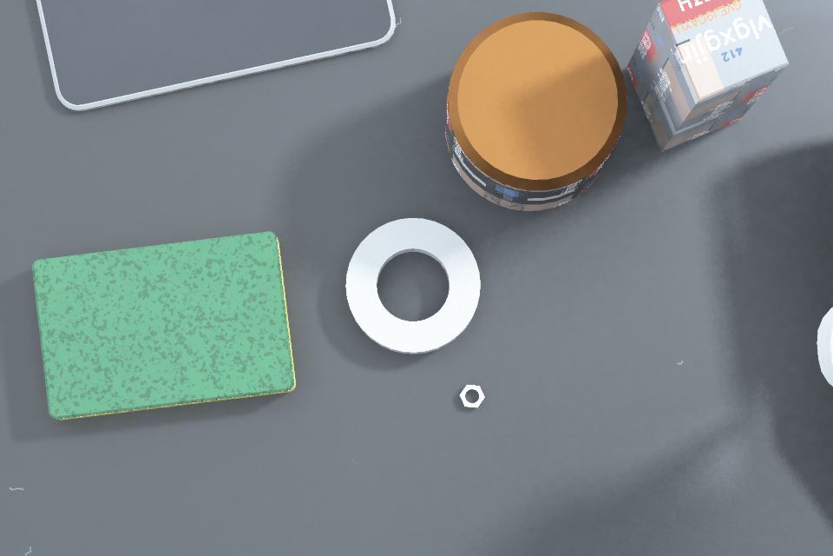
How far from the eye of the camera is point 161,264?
4.678 ft

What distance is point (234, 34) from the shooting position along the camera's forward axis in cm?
144.9

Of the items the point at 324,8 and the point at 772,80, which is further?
the point at 324,8

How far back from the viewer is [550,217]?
1.452 metres

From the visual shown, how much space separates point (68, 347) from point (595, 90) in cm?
26.2

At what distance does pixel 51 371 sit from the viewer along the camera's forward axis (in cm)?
142.3

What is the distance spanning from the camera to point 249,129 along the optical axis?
4.773 feet

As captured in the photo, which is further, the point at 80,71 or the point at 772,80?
the point at 80,71

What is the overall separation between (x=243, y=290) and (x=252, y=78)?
99 millimetres

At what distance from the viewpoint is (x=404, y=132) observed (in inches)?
57.27

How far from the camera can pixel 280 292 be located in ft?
4.676

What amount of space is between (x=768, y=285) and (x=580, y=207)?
0.295 feet

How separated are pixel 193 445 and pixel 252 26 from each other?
7.36 inches

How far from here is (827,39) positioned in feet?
4.781

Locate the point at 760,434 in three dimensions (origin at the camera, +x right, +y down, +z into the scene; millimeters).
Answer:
(152, 69, 1446)

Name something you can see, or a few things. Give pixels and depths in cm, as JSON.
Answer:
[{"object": "sponge", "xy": [163, 326], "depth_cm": 142.4}]

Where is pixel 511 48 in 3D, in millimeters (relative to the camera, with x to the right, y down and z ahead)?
(39, -94, 1346)
